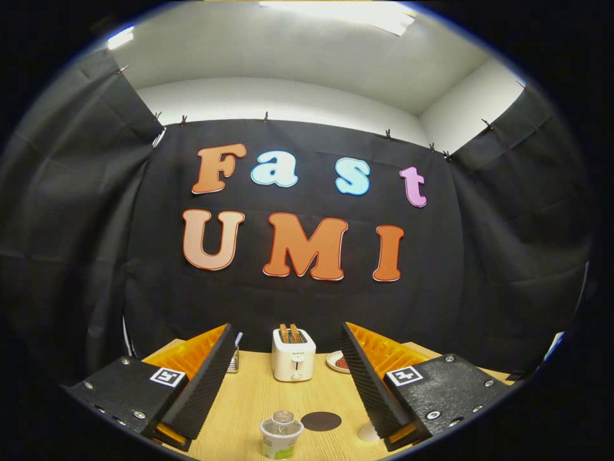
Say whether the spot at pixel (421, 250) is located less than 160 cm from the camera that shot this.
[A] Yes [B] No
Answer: [A]
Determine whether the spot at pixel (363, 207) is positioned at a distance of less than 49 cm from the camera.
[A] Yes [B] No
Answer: [B]
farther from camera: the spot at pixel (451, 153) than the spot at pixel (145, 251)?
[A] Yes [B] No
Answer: [A]
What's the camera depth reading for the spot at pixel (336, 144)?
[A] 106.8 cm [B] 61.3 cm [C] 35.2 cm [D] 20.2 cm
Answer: [A]
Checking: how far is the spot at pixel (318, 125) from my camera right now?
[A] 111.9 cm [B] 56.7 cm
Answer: [A]
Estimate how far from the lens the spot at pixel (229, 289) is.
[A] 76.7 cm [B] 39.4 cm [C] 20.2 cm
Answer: [A]
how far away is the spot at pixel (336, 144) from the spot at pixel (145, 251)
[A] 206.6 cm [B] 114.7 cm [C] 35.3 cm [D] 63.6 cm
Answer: [B]
